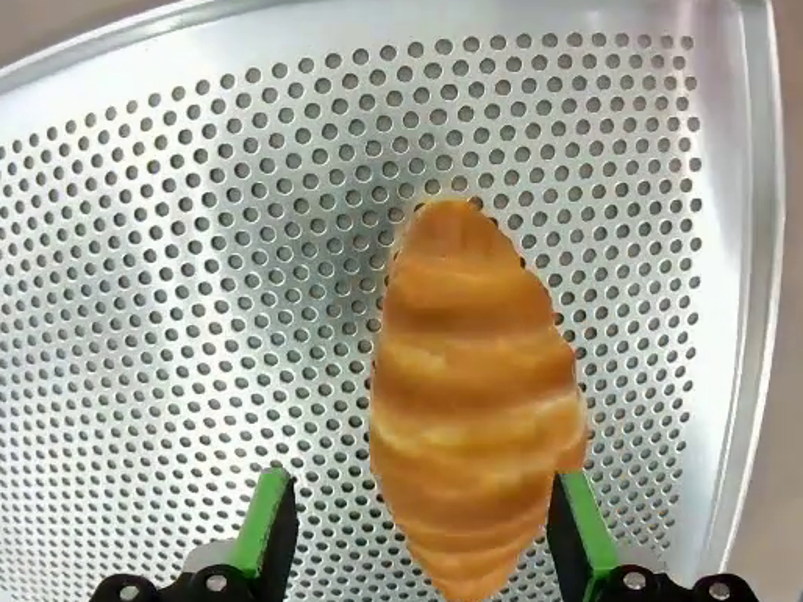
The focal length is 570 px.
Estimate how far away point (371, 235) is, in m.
0.173
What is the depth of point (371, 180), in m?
0.167
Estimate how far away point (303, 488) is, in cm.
20.8
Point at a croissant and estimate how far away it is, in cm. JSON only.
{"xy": [467, 402], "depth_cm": 14.9}
